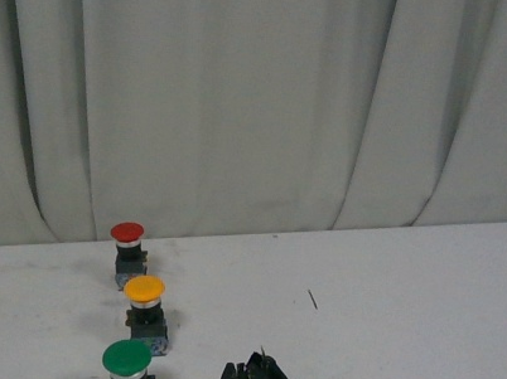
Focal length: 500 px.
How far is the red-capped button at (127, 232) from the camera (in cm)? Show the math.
Actual size ≈ 3.7 cm
Edges: (110, 232), (143, 232)
Apparent size = 143 - 110 = 33 px
Depth = focal length × actual size / apparent size = 500 × 3.7 / 33 = 56.1 cm
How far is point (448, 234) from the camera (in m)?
0.69
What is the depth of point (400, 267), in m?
0.63
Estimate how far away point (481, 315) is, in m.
0.54
